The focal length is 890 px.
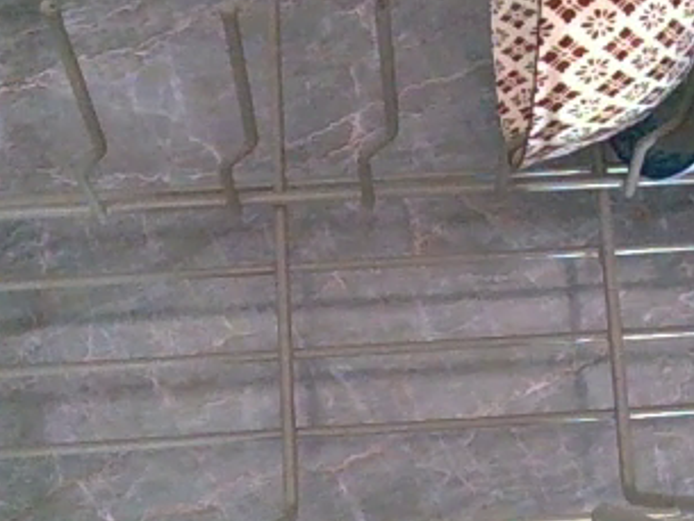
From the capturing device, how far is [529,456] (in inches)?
12.22

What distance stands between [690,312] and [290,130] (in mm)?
165

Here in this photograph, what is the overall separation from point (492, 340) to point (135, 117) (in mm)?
161

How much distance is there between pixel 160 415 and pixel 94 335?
0.126 feet

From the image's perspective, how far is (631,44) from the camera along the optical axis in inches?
8.69

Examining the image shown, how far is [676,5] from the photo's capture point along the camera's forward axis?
0.721 feet

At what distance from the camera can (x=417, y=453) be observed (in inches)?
12.36

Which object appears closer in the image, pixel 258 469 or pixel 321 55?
pixel 258 469

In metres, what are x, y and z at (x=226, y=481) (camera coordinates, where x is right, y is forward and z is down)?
(-0.042, 0.318, 0.079)

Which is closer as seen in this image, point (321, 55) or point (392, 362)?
point (392, 362)

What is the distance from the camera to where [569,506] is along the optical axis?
30.5cm

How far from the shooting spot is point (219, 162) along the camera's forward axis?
0.35 meters

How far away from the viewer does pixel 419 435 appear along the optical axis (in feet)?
1.03

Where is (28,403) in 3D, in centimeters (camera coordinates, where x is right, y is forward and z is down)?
(-11.4, 33.1, 5.2)

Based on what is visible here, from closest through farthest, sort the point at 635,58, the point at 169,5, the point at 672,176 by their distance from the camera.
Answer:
1. the point at 635,58
2. the point at 672,176
3. the point at 169,5

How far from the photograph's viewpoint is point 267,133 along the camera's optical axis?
0.35 metres

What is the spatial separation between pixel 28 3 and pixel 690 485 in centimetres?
31.0

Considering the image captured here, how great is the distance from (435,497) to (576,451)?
5.3 centimetres

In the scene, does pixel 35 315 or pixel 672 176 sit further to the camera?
pixel 35 315

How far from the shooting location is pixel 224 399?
32.5 cm

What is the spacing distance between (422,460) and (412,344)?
0.138 feet

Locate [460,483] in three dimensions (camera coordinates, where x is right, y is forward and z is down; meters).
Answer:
(0.041, 0.310, 0.080)

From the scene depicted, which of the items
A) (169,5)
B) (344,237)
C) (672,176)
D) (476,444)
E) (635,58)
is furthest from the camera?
(169,5)
